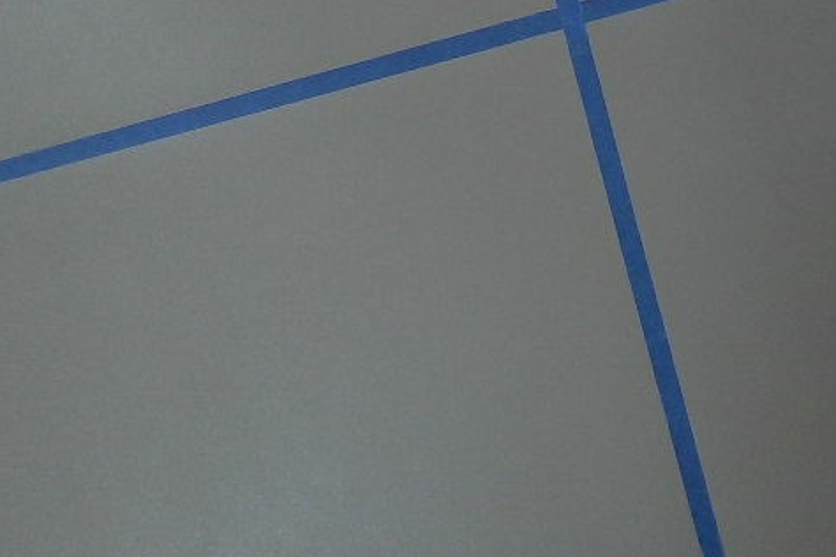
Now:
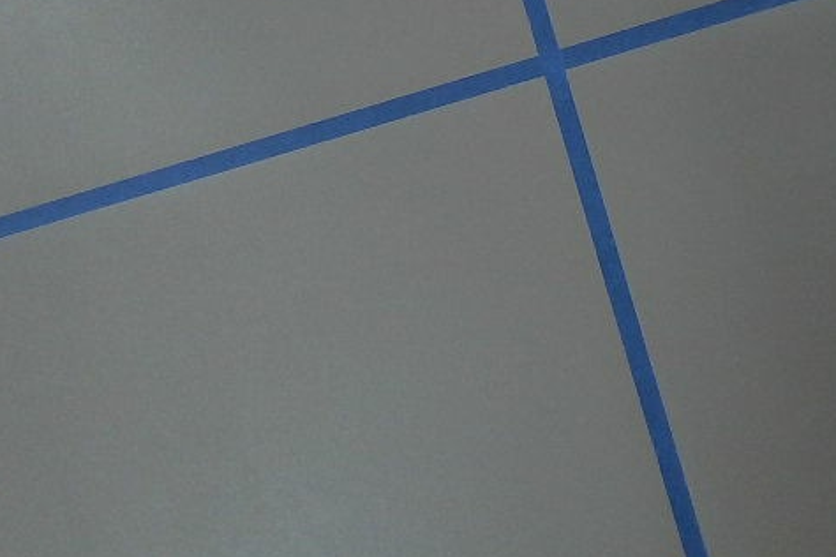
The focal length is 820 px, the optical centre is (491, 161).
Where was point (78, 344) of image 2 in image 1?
[75, 295]
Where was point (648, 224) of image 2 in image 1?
[665, 184]
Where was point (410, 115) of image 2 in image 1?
[423, 66]
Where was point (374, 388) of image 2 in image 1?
[380, 346]
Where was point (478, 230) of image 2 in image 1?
[491, 186]
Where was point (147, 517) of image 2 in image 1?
[144, 472]
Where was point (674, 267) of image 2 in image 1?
[690, 228]
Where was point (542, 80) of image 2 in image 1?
[560, 33]
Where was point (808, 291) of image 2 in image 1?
[826, 256]
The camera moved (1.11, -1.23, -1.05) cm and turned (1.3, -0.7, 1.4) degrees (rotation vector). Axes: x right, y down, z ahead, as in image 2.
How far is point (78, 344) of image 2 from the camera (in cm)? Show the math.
In image 1: (75, 295)
Lens distortion: small
Without the rotation = (75, 295) rotated by (-1.3, 0.7, -1.4) degrees = (89, 323)
Disparity in y = 323 − 344 = -21 px
Pixels from centre = 323 − 161 = 162 px
Depth = (focal length × move down − pixels from centre × move ahead) ÷ disparity = (820 × (-1.23) − 162 × (-1.05)) ÷ (-21) = (-1008.6 − (-170.1)) ÷ (-21) = -838.5 ÷ (-21) = 39.9 cm
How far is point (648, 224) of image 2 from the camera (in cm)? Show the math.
In image 1: (665, 184)
Lens distortion: small
Without the rotation = (665, 184) rotated by (-1.3, 0.7, -1.4) degrees = (676, 198)
Disparity in x = 676 − 648 = 28 px
Pixels from centre = 676 − 491 = 185 px
Depth = (focal length × move right − pixels from centre × move ahead) ÷ disparity = (820 × 1.11 − 185 × (-1.05)) ÷ 28 = (910.2 − (-194.25)) ÷ 28 = 1104.45 ÷ 28 = 39.4 cm
